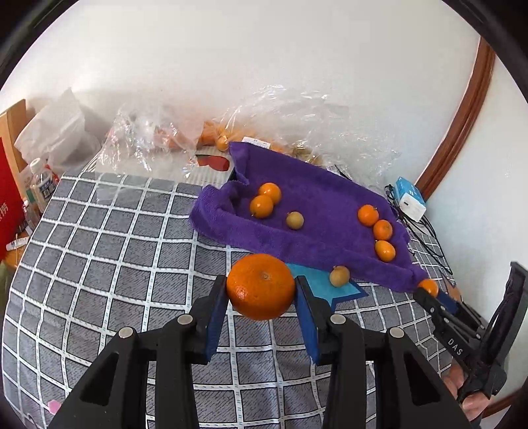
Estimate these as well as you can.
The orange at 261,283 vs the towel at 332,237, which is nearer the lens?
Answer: The orange.
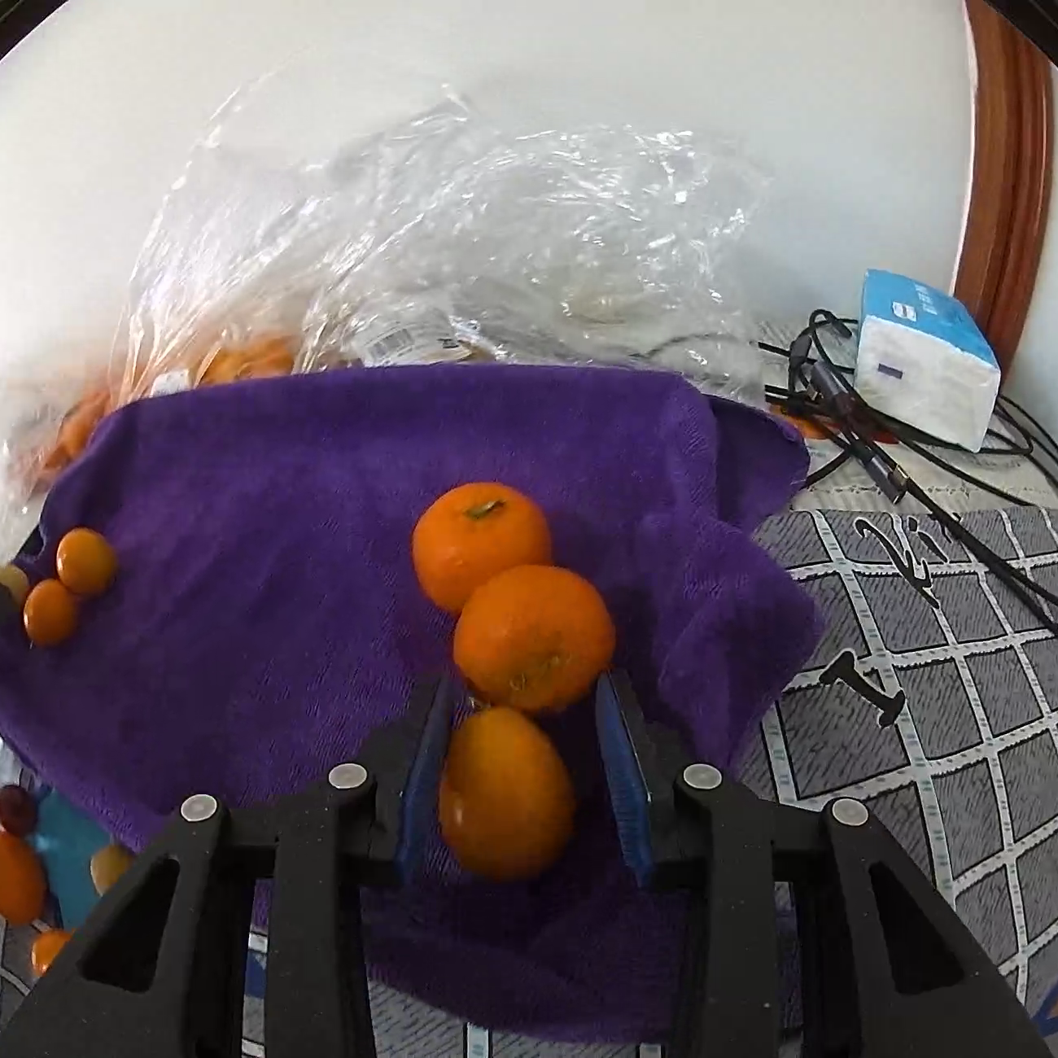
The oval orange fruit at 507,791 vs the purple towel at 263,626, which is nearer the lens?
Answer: The oval orange fruit.
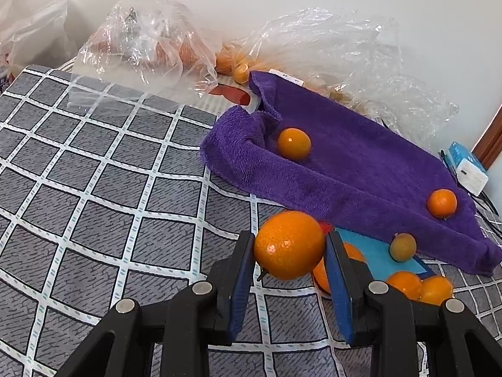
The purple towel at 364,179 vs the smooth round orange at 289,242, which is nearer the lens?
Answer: The smooth round orange.
